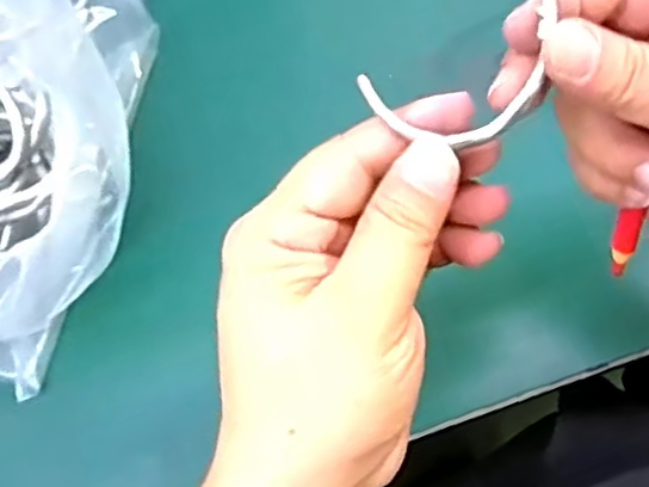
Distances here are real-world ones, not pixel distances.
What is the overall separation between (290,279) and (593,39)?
0.11m

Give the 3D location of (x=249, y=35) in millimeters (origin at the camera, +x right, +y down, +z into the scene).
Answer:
(-42, -120, 425)

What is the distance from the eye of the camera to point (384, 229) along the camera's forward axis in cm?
20.5

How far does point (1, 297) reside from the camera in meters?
0.29

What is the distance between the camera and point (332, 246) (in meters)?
0.22

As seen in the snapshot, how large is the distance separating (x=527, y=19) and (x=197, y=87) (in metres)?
0.26

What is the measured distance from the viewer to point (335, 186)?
21.1cm

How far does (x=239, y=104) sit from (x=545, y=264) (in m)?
0.20

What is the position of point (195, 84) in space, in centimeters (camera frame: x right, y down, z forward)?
(-7.1, -9.1, 42.4)

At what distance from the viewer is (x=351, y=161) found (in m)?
0.21

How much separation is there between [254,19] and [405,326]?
27.6cm

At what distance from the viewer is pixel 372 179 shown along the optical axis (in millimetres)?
214

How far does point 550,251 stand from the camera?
400 millimetres

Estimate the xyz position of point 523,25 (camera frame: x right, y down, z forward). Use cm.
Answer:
(5.6, -6.1, 19.8)

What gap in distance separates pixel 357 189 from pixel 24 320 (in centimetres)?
14.3

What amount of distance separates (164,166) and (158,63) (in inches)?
2.25

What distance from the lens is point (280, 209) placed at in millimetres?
213

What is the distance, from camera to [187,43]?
0.42 metres
